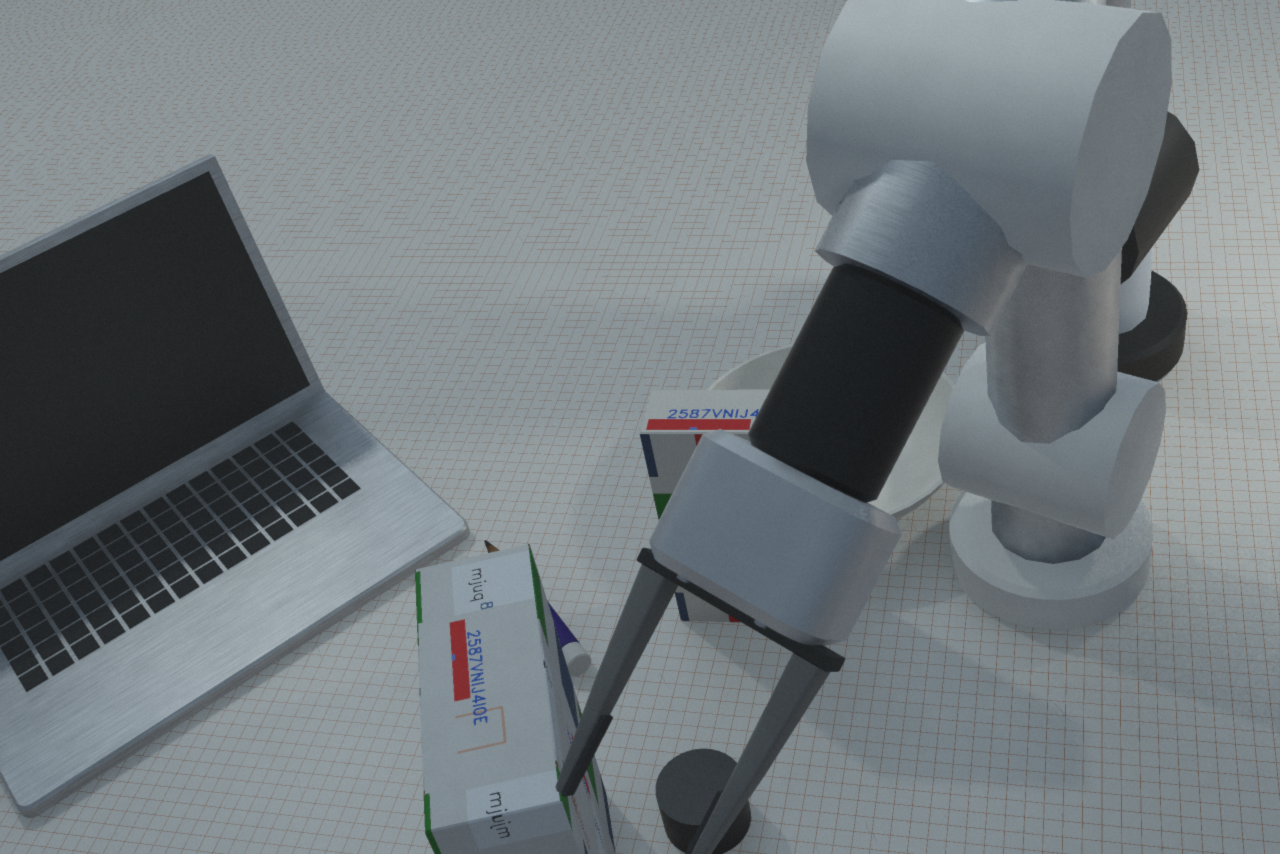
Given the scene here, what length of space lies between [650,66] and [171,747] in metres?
0.882

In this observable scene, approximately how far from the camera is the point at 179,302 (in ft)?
3.573

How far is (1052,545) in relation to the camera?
875 millimetres

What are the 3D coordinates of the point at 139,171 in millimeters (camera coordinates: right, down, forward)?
(-525, -268, 1535)

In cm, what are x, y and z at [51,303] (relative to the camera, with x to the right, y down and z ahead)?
(-41.7, -8.8, 103.7)

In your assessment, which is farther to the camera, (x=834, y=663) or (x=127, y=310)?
(x=127, y=310)

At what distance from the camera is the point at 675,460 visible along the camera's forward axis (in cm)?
84.9

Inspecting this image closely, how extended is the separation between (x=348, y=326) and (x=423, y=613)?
60.9cm

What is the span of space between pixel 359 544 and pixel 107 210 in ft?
0.978

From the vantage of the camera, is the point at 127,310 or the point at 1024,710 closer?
the point at 1024,710

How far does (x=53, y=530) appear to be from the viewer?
3.561 feet

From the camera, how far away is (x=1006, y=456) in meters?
0.835

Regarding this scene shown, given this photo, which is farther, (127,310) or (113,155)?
(113,155)

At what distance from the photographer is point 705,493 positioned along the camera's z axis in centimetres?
53.0

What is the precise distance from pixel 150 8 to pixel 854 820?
58.60 inches

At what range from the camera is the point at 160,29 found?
1.807 m

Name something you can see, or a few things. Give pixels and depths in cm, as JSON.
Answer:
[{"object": "laptop", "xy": [170, 483], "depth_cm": 111.9}, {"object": "cap", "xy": [693, 796], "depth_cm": 80.7}]

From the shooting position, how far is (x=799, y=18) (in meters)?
1.549
